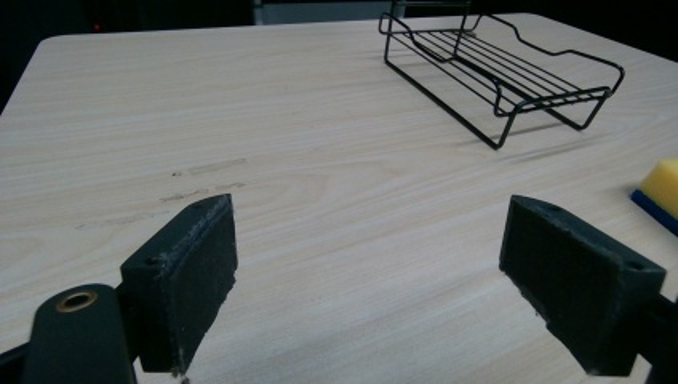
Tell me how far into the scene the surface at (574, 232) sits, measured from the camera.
It's about 75 millimeters away.

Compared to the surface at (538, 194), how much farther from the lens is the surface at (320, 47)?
The gap is 191 millimeters.

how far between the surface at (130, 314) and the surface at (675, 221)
roughly 312 millimeters

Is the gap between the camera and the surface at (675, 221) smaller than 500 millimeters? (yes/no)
Yes.

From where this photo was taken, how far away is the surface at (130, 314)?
It's 64 millimeters away.

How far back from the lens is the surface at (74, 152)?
Approximately 251 millimeters.

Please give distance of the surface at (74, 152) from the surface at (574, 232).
About 304 millimeters apart.

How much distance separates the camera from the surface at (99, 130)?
The camera is 275 millimeters from the surface at (99, 130).

